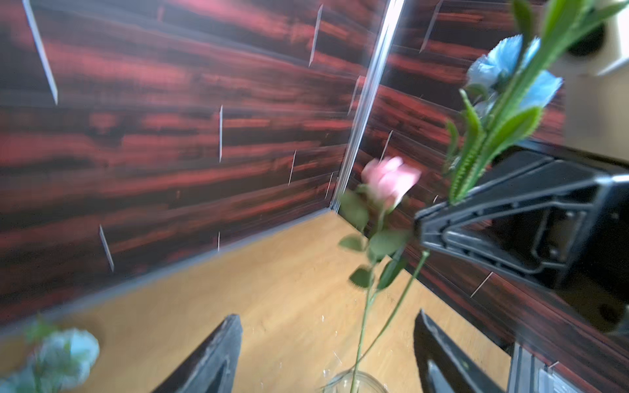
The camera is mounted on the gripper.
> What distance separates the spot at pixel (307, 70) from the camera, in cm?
approx. 57.2 centimeters
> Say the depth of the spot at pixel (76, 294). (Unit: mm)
approx. 434 millimeters
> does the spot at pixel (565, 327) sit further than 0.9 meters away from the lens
no
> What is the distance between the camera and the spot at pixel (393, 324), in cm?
approx. 58.6 centimeters
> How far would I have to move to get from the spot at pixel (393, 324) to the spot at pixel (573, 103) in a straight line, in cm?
approx. 59.3 centimeters
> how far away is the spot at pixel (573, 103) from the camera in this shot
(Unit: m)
approx. 0.118 meters
